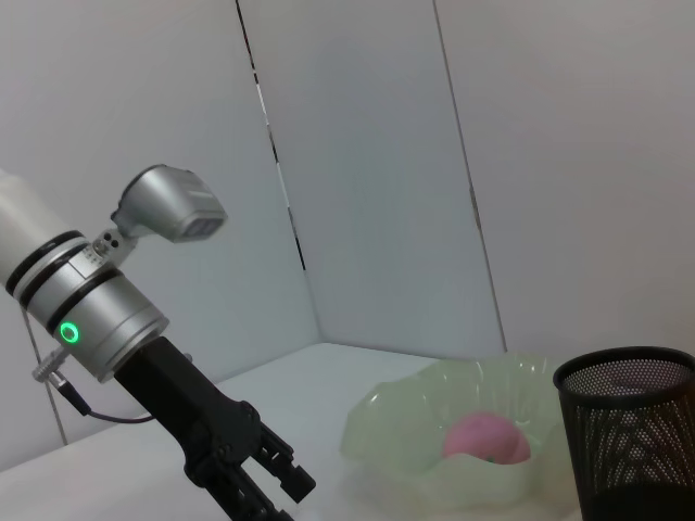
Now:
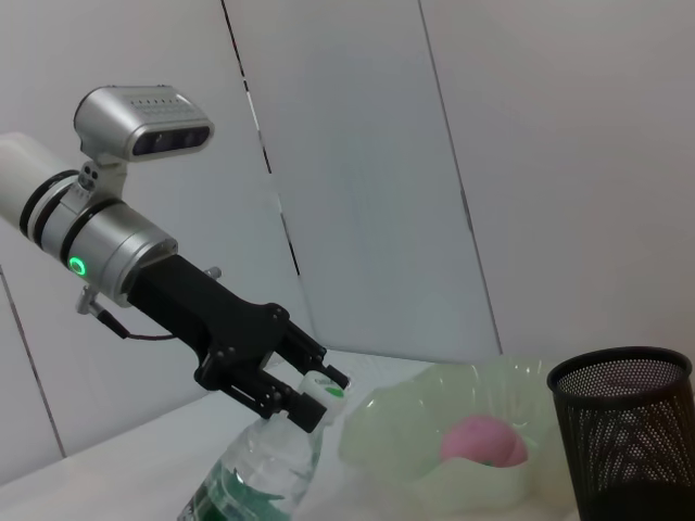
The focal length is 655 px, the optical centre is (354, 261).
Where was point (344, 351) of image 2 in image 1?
[350, 345]
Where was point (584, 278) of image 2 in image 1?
[592, 277]
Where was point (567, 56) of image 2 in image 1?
[580, 53]
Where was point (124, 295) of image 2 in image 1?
moved
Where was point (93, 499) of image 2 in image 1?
[95, 487]
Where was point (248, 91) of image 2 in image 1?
[257, 83]
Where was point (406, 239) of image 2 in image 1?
[413, 234]
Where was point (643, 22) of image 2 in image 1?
[658, 19]
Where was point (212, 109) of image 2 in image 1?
[221, 100]
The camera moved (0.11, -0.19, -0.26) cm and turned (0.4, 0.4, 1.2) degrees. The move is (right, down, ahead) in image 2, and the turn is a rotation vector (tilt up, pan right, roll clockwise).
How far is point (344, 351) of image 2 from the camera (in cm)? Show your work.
In image 1: (350, 345)
Lens distortion: small
With the camera's turn undone = (350, 345) rotated by (-0.4, -0.4, -1.2) degrees = (347, 350)
Disparity in x = 347 - 344 = 3 px, too small to triangulate
Estimated depth: about 101.0 cm
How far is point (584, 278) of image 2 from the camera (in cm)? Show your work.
In image 1: (592, 277)
Lens distortion: small
With the camera's turn undone = (592, 277) rotated by (-0.4, -0.4, -1.2) degrees = (587, 277)
Disparity in x = 587 - 584 = 3 px, too small to triangulate
Estimated depth: about 62.6 cm
